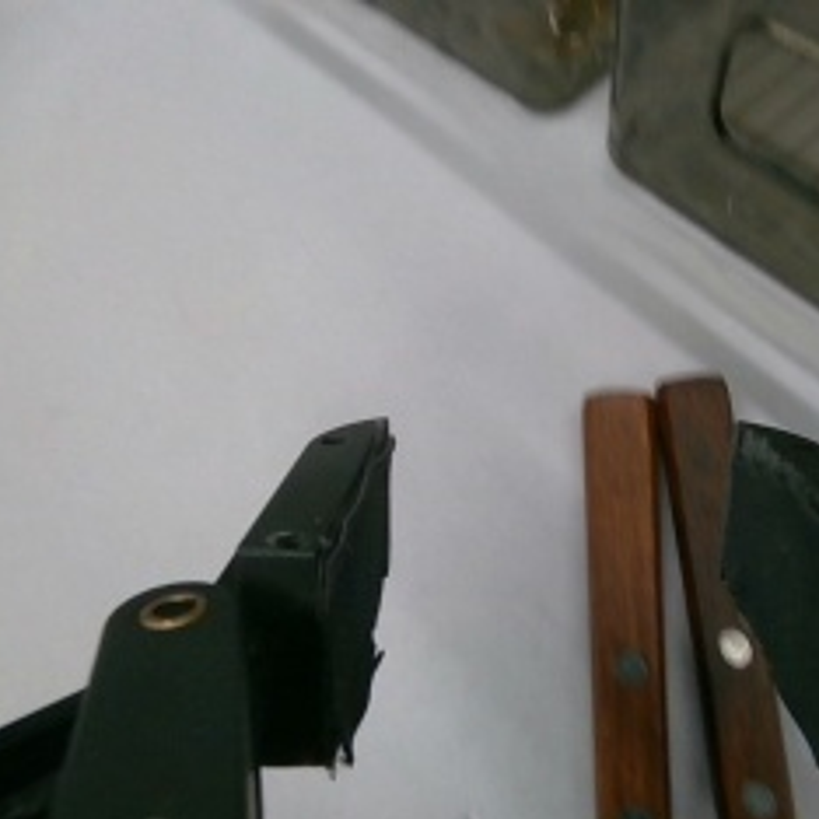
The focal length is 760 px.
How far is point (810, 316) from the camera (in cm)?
18.5
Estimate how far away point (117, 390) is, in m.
0.199
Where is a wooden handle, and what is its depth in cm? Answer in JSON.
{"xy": [624, 575], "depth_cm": 15.4}
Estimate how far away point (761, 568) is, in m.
0.091
